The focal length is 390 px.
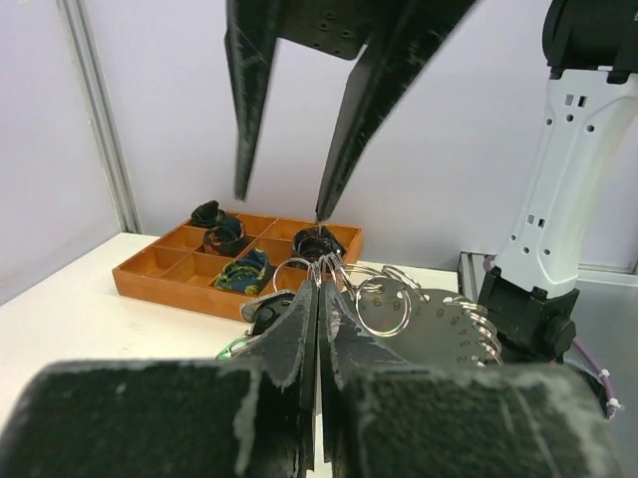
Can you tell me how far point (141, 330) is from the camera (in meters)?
0.56

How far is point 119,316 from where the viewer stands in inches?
23.17

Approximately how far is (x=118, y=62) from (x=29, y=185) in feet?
0.93

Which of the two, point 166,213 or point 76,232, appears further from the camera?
point 166,213

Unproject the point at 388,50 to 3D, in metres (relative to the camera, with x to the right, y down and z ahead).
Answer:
(0.021, -0.062, 0.127)

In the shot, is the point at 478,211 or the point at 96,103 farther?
the point at 96,103

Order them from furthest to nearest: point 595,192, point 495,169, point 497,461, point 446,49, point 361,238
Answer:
point 361,238 → point 495,169 → point 446,49 → point 595,192 → point 497,461

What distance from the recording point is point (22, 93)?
643 millimetres

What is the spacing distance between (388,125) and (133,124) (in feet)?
1.70

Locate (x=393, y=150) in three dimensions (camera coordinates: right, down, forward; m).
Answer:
(0.121, -0.155, 0.690)

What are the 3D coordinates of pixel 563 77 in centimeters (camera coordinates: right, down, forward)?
(19.4, -13.2, 31.4)

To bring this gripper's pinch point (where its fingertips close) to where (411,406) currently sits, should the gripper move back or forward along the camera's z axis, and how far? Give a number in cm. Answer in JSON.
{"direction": "back", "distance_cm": 11.5}

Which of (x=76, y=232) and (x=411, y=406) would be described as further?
(x=76, y=232)

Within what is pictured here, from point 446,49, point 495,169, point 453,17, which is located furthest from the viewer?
point 495,169

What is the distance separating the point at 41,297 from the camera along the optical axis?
25.05 inches

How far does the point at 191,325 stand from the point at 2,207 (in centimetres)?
38.3

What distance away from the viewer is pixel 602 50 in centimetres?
29.4

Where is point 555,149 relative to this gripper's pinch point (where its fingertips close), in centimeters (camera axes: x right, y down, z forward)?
(19.8, -9.4, 17.7)

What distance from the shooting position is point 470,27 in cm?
58.3

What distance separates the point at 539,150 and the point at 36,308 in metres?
0.72

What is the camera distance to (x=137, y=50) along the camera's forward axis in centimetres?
71.9

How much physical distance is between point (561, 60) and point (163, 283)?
1.829 feet

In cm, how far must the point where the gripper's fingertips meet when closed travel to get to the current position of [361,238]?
59.1

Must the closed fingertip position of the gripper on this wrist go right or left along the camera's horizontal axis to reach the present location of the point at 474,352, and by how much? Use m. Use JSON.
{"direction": "right", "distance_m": 0.068}

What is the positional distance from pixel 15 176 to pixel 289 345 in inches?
30.26

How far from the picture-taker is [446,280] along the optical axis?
66.4 cm

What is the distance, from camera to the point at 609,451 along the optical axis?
0.096 feet
